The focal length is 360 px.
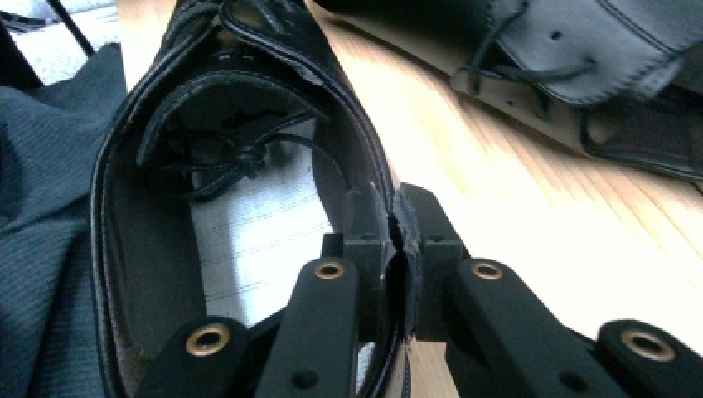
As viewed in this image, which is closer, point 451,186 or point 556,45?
point 556,45

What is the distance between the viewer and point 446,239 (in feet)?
0.263

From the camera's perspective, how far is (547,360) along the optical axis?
51 millimetres

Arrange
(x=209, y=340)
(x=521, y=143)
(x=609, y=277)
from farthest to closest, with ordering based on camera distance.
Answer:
(x=521, y=143) > (x=609, y=277) > (x=209, y=340)

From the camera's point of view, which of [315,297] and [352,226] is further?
[352,226]

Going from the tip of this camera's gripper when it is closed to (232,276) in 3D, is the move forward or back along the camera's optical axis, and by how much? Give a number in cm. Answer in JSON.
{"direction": "forward", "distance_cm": 6.5}

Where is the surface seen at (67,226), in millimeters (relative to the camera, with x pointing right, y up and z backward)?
(-170, -17, -215)

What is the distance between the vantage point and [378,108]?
8.60 inches

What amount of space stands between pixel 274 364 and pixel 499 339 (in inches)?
1.36

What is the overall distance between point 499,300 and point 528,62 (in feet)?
0.415

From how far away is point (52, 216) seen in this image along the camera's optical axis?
8.54 inches

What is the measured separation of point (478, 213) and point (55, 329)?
24.0cm

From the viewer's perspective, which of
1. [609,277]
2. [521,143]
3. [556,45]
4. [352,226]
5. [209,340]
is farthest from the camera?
[521,143]

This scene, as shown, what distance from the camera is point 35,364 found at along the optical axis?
184 mm

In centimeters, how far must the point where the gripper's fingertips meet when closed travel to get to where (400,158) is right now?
9.8

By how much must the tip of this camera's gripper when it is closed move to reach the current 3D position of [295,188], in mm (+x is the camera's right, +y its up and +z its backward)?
(-39, 12, -85)

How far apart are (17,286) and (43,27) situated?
4.317ft

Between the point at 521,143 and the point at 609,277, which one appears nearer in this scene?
the point at 609,277

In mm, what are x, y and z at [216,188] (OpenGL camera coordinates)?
(-71, 6, -191)

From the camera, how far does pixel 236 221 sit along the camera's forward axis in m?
0.189

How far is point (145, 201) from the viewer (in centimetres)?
15.2

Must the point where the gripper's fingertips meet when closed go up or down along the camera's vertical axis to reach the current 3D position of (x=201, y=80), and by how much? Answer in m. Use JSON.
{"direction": "up", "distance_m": 0.051}

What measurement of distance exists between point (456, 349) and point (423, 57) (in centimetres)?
18.0

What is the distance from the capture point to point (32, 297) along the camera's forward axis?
18.9 cm

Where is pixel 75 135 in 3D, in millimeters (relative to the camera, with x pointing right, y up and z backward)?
(-185, 43, -241)

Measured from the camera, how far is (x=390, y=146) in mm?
207

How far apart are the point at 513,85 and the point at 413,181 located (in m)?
0.067
